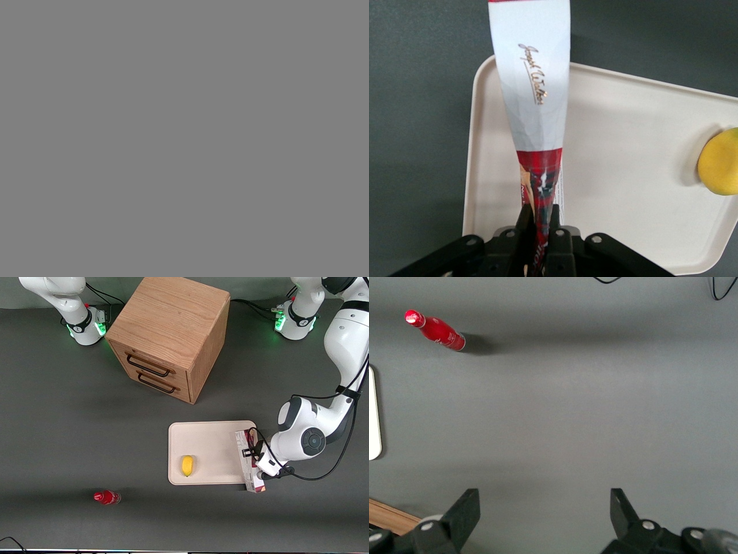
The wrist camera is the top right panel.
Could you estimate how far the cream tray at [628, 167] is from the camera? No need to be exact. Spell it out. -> eleven inches
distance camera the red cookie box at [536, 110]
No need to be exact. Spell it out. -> four inches
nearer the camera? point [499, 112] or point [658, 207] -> point [499, 112]
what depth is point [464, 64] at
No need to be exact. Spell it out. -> eight inches
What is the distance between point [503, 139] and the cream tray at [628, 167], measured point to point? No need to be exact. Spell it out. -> six inches
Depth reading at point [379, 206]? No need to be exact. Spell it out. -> eight inches
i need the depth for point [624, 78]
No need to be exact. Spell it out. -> nine inches
